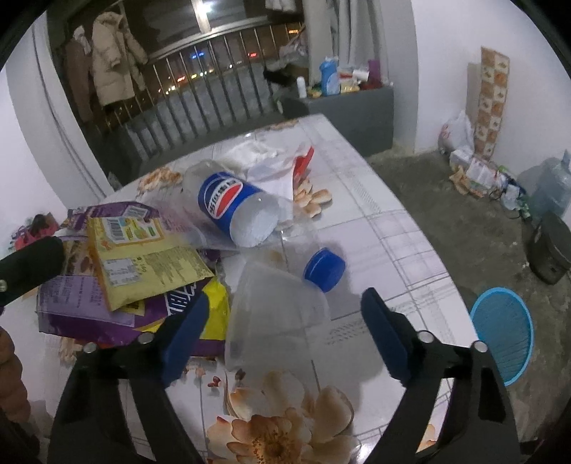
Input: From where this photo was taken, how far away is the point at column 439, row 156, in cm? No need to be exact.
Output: 107 centimetres
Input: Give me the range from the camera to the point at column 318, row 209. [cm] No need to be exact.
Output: 26 centimetres
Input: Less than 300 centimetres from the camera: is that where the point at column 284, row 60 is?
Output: Yes
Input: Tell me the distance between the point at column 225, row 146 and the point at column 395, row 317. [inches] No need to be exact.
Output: 18 inches
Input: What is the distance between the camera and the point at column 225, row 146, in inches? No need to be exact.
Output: 17 inches
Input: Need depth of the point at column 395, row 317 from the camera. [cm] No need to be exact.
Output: 8 centimetres
